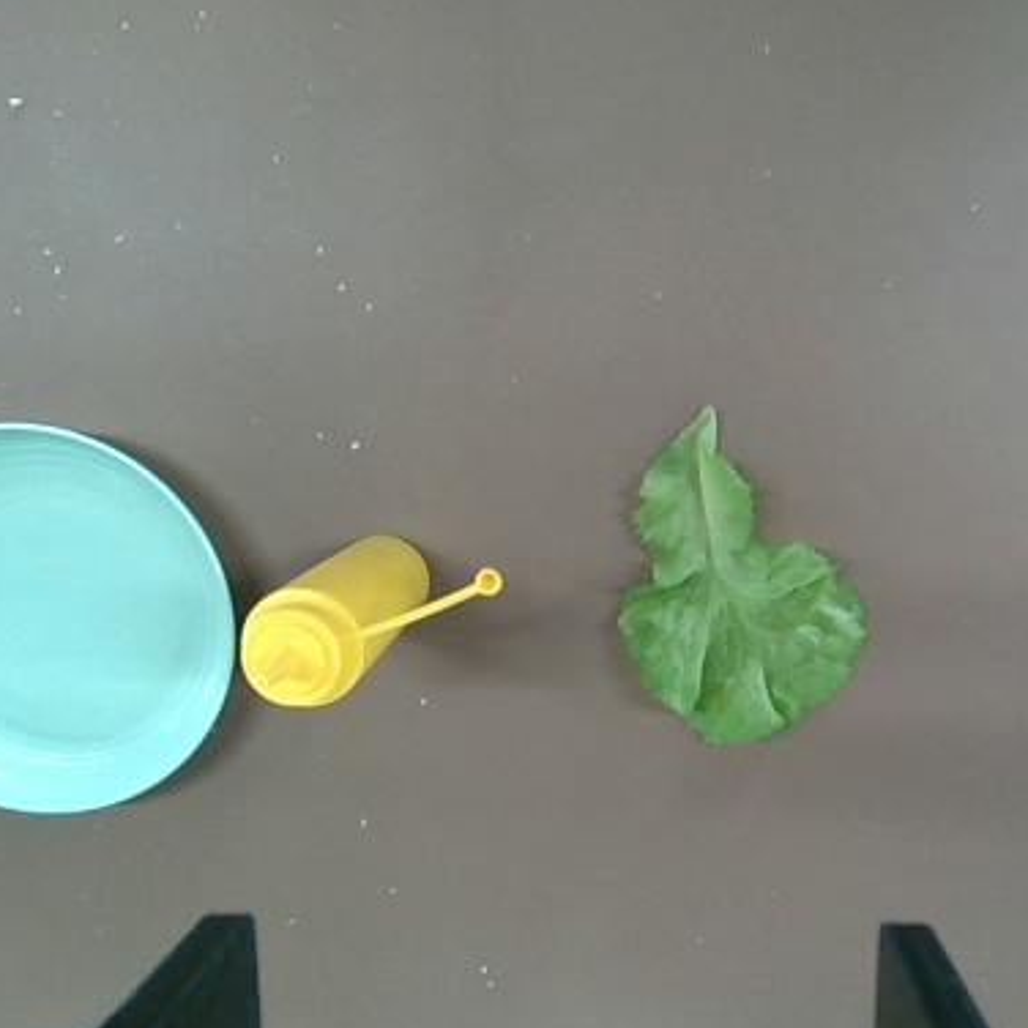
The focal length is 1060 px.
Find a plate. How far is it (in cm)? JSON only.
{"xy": [28, 605], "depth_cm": 53.6}
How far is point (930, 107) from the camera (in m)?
0.506
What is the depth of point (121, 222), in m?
0.509
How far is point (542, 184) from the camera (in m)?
0.509
